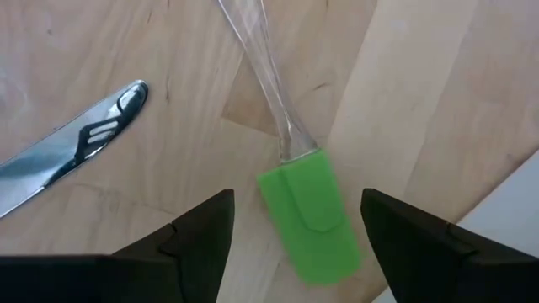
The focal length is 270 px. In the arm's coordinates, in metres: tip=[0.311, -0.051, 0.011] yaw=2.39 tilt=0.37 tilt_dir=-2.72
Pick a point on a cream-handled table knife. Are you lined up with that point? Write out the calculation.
Cream-handled table knife: pixel (68, 144)
Going straight down, the gripper lands at: (292, 194)
Gap right in the picture ≈ -0.092 m
Gap up in the picture ≈ 0.022 m
Picture right, in the arm's axes = (cos(yaw), sin(yaw)) = (cos(2.39), sin(2.39)) = (-0.731, 0.683)
Picture up, in the arm's axes = (-sin(yaw), cos(yaw)) = (-0.683, -0.731)
Move = gap right × picture right + gap up × picture up = -0.092 × (-0.731, 0.683) + 0.022 × (-0.683, -0.731) = (0.052, -0.079) m
New position = tip + move = (0.311, -0.051) + (0.052, -0.079) = (0.363, -0.130) m
Distance to move = √(0.052² + (-0.079)²) = 0.095 m
Lined up (within 0.02 m)? 0.095 ≥ 0.02, so no
